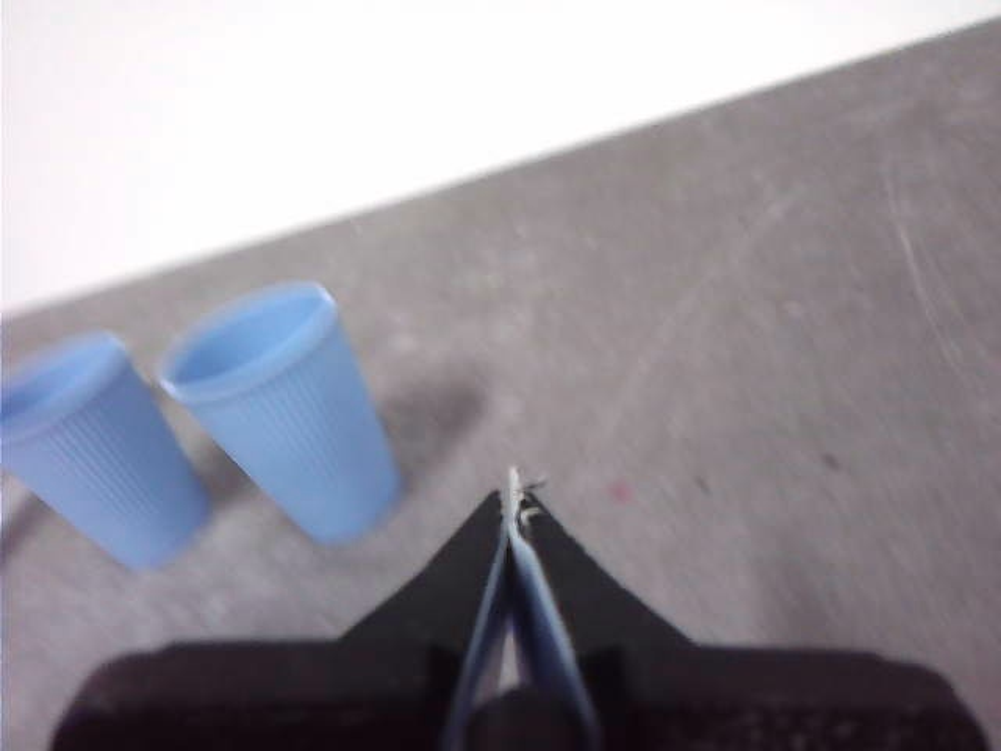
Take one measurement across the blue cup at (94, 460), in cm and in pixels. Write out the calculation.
True size ≈ 13.2 cm
Opposite edges: (36, 355), (152, 565)
Size in pixels = sqrt((152 - 36)^2 + (565 - 355)^2) = 240 px
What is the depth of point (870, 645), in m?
0.227
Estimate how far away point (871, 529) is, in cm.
26.0
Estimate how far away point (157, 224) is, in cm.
84.6
